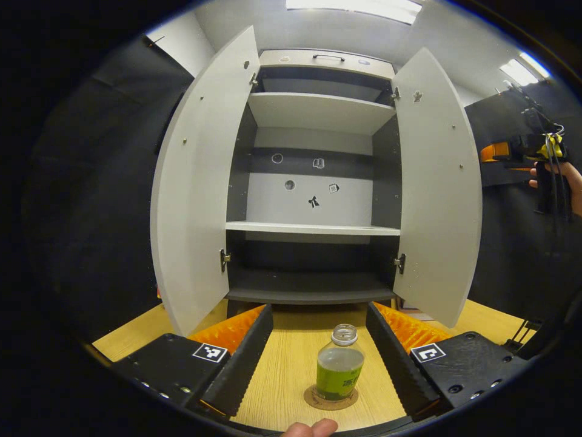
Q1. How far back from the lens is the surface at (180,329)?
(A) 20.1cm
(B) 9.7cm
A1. (A) 20.1cm

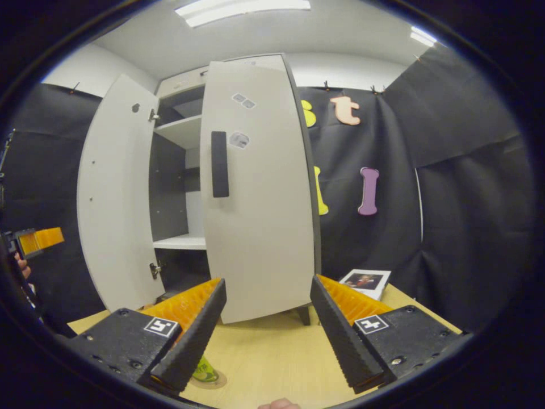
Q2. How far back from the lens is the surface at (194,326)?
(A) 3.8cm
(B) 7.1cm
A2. (B) 7.1cm

